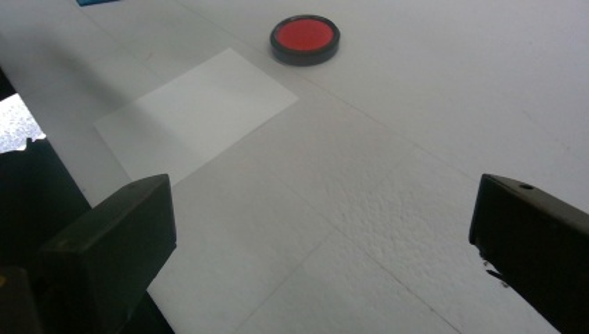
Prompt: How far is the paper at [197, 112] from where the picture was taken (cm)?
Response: By my estimate, the paper at [197, 112] is 26.1 centimetres from the camera.

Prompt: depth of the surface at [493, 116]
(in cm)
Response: From the viewpoint of this photo, the surface at [493, 116] is 23.9 centimetres away.

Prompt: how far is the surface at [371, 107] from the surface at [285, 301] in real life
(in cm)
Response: The 3D distance between the surface at [285, 301] and the surface at [371, 107] comes to 16.5 centimetres.

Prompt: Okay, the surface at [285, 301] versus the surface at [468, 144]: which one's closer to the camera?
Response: Out of the surface at [285, 301] and the surface at [468, 144], closest to the camera is the surface at [285, 301].

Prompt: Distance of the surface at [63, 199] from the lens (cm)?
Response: Along the camera's viewing axis, the surface at [63, 199] is 22.0 centimetres out.

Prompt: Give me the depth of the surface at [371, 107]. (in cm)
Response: From the viewpoint of this photo, the surface at [371, 107] is 25.2 centimetres away.

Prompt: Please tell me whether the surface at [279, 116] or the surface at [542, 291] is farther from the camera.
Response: Of the two, the surface at [279, 116] and the surface at [542, 291], the farther is the surface at [279, 116].

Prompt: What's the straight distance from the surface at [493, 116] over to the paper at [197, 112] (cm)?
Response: The vector from the surface at [493, 116] to the paper at [197, 112] has a length of 24.3 centimetres.

